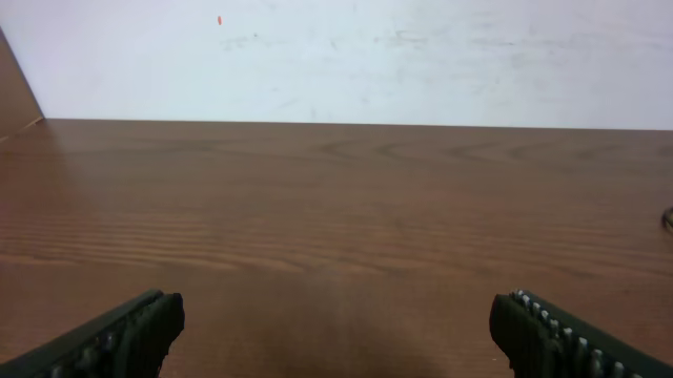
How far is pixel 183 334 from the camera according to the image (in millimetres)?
261

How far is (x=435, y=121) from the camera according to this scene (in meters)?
0.606

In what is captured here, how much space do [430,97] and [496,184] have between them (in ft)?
0.685

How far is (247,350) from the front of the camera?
0.825 feet

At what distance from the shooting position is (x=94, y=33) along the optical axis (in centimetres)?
53.5

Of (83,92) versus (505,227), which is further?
(83,92)

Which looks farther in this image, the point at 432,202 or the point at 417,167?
the point at 417,167

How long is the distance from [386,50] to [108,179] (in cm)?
44.1

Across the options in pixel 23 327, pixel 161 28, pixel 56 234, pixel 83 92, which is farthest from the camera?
pixel 83 92

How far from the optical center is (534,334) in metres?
0.078

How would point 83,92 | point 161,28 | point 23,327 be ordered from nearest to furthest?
point 23,327 → point 161,28 → point 83,92

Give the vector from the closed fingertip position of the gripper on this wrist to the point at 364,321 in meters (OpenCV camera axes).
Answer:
(0.021, 0.072, 0.177)

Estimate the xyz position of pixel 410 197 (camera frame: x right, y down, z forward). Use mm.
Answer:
(87, 10, 417)

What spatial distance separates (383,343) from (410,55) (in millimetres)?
447

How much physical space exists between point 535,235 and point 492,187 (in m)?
0.094

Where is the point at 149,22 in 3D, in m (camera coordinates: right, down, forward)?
(-0.293, -0.259, 0.525)

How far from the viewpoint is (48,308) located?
0.915 feet

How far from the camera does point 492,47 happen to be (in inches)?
21.13

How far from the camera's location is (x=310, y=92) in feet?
1.903

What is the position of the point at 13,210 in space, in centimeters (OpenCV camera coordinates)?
(-37.3, 2.4, 38.7)

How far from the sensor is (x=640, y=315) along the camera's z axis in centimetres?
28.0

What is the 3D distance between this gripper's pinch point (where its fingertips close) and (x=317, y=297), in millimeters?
206

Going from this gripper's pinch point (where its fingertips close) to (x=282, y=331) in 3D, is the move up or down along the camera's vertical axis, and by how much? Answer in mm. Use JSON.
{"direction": "down", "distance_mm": 77}

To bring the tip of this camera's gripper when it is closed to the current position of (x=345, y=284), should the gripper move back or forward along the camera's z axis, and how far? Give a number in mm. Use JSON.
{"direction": "forward", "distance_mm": 210}

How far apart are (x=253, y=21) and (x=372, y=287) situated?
1.440ft

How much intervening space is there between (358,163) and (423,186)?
100mm
